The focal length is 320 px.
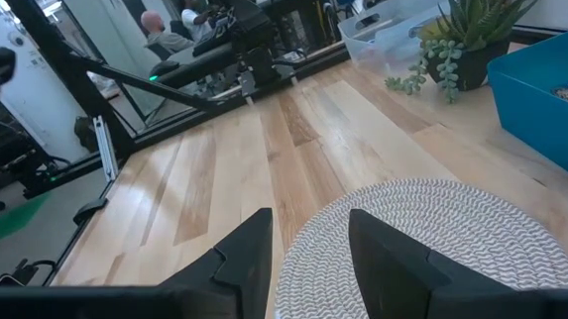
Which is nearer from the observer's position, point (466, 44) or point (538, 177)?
point (538, 177)

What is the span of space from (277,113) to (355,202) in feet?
1.105

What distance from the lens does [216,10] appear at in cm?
68.2

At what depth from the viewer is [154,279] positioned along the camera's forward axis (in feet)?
1.104

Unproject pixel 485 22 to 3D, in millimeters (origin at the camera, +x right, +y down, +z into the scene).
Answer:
(219, -150, 353)

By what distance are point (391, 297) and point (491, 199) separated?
22.3 centimetres

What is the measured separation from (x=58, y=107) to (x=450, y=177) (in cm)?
441.0

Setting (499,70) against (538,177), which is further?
(499,70)

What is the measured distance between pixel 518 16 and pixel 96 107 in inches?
29.16

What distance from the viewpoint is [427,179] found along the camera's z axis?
296mm

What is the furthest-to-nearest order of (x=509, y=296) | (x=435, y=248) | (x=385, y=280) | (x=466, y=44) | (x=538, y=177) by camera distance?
(x=466, y=44) > (x=538, y=177) > (x=435, y=248) > (x=385, y=280) > (x=509, y=296)

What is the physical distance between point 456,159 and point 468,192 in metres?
0.059

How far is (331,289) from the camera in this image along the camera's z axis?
9.29 inches

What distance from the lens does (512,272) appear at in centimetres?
19.8

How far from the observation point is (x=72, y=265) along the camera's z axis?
1.399 feet

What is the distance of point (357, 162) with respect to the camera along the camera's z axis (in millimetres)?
373

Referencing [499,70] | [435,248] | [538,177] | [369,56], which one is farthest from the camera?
[369,56]

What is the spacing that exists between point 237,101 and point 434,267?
693mm

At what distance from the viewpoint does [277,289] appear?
0.257 meters

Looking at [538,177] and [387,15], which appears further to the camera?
[387,15]

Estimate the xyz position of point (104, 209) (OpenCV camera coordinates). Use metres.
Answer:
(-0.305, 0.085, 0.540)

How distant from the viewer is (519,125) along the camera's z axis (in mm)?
294

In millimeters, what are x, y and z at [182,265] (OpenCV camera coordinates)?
(-107, 113, 337)
